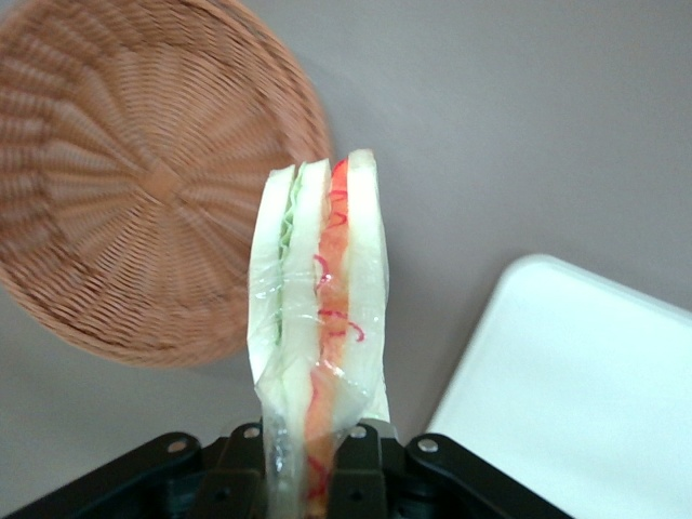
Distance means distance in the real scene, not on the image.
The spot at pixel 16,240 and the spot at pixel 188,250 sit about 13.7 cm from each other.
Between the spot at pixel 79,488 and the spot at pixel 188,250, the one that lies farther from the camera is the spot at pixel 188,250.
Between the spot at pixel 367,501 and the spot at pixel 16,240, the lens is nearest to the spot at pixel 367,501.
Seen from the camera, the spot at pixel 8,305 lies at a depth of 39.4 cm.
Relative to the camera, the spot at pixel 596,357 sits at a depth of 37.5 cm.
